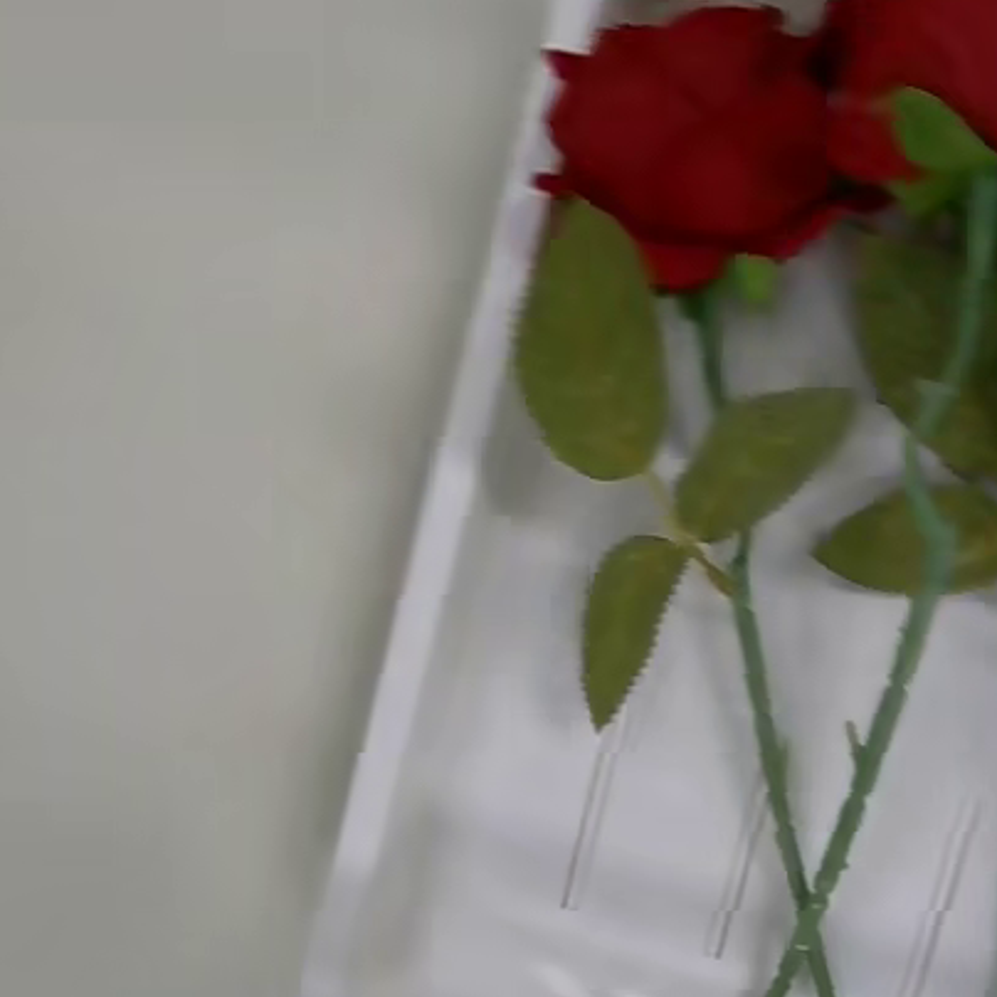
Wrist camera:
Input: Would the red flowers @ 724,139 go between two walls 3.6 inches apart?
Output: Yep.
Input: Report the depth value at the red flowers @ 724,139. No need to be exact.
Output: 9 inches.
